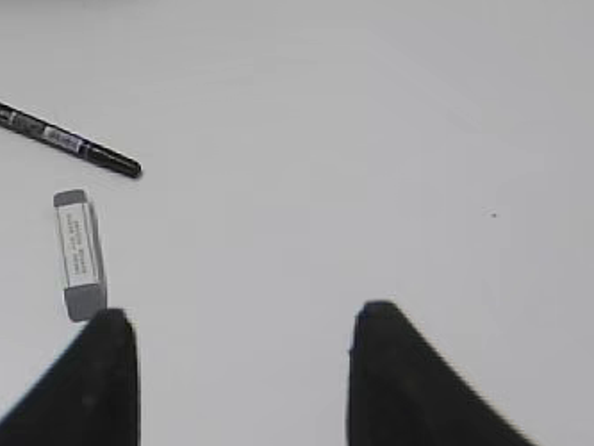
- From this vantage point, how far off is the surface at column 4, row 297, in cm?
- 38.8 centimeters
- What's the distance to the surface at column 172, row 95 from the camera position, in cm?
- 46.2 centimeters
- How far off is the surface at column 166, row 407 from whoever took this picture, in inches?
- 14.2 inches
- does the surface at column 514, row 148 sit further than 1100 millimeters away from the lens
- No
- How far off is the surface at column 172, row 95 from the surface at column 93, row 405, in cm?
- 38.5 centimeters
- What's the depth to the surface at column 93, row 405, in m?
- 0.091 meters
